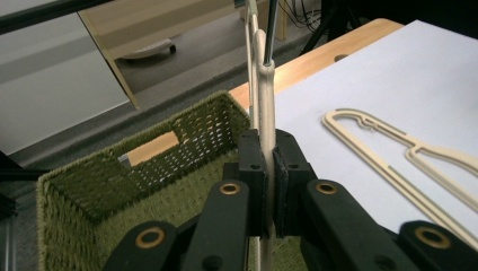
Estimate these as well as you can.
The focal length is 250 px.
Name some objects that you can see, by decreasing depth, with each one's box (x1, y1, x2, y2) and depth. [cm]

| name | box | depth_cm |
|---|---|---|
| white paper sheet | [276, 21, 478, 236] | 49.8 |
| green woven basket | [37, 93, 304, 271] | 34.3 |

